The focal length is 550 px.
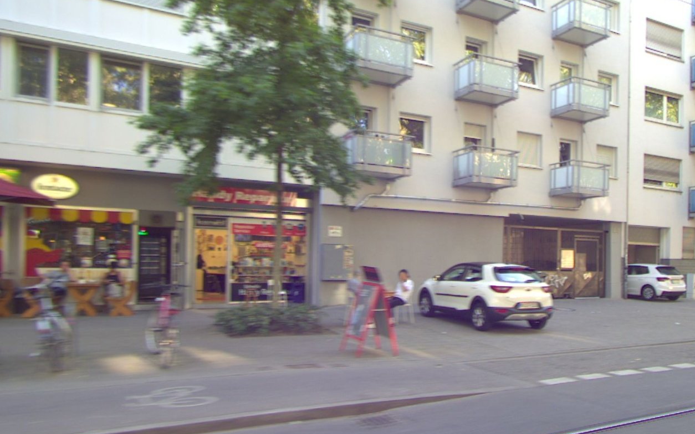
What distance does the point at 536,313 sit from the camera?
11484 millimetres

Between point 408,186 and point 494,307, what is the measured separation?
6.69 m

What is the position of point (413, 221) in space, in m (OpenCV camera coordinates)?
(2.15, 0.14, 17.47)

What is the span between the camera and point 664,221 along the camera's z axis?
22.1 meters

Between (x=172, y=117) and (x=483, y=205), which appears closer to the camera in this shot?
(x=172, y=117)

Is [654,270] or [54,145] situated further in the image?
[654,270]

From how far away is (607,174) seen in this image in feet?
67.4

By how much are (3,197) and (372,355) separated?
1060cm

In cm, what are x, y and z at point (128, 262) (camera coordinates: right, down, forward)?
(-675, 141, 1783)

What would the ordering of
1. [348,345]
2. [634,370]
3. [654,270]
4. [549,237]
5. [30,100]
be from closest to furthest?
[634,370]
[348,345]
[30,100]
[654,270]
[549,237]

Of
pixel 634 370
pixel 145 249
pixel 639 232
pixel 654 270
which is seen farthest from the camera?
pixel 639 232

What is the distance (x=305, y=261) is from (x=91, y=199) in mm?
5882

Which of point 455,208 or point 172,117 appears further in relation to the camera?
point 455,208

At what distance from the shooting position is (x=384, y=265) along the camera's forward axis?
17.1m

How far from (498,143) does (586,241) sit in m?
7.14

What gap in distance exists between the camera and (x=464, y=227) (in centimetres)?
1821

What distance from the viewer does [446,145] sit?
701 inches

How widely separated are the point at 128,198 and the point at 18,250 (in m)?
2.76

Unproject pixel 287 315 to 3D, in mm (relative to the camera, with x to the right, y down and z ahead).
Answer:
(-1243, 1979, 11515)

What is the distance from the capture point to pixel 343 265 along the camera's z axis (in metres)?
16.2

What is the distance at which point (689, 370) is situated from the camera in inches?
283

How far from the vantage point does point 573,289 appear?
791 inches

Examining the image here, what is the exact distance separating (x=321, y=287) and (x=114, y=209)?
5.83m
